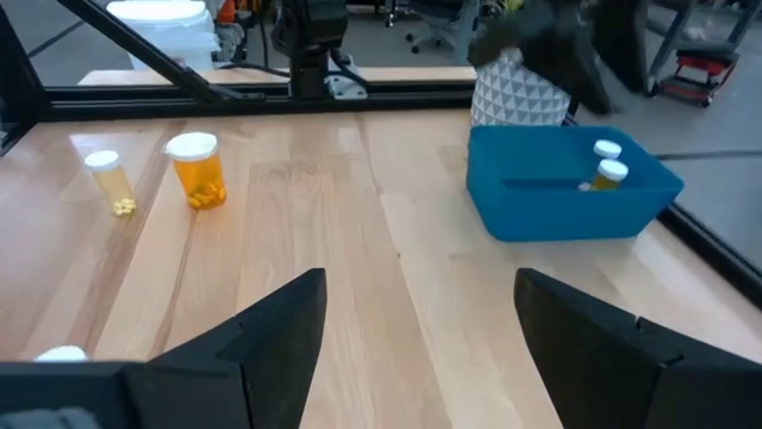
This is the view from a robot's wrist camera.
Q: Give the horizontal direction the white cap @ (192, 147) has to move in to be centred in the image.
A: Right.
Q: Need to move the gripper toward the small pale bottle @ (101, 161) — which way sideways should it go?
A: Left.
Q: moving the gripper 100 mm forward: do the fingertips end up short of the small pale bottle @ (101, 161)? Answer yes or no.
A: Yes.
